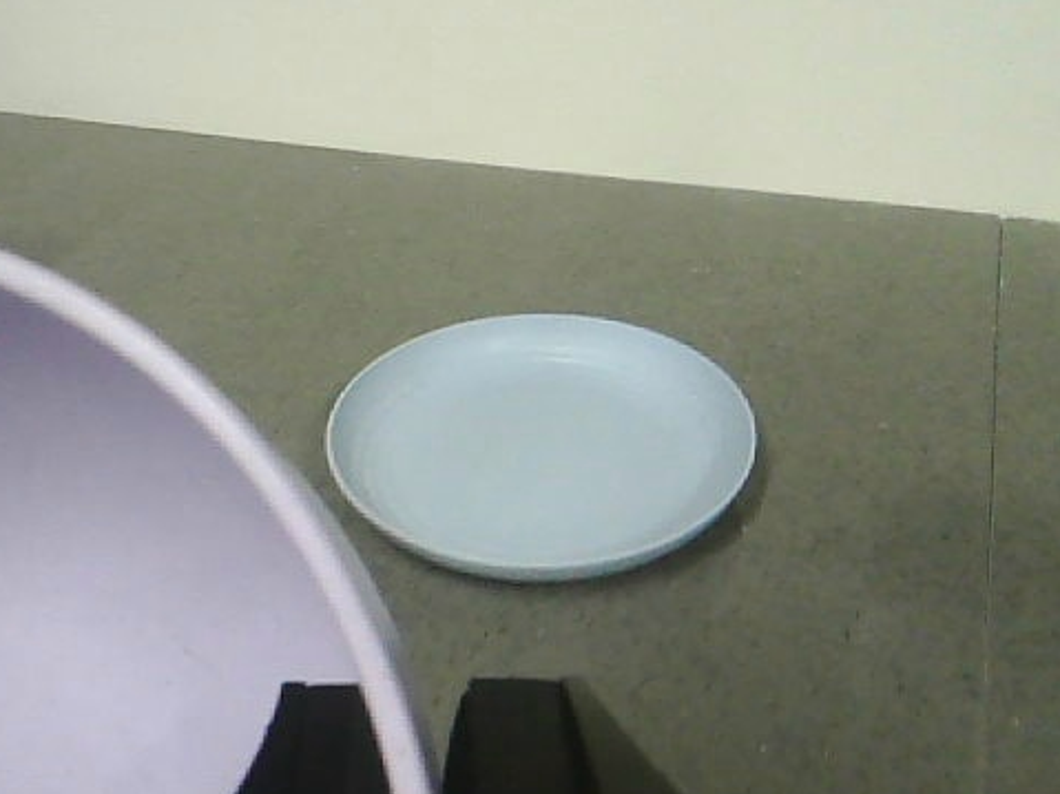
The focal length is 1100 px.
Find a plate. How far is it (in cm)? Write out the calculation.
Pixel: (536, 447)
Edges: (326, 447), (753, 447)
Size in pixels = 753 - 326 = 427 px
Physical size ≈ 22.0 cm
Distance = focal length * physical size / size in pixels = 1100 * 22.0 / 427 = 56.7 cm
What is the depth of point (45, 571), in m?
0.151
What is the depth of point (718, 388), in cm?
60.8
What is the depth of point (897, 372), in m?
0.653
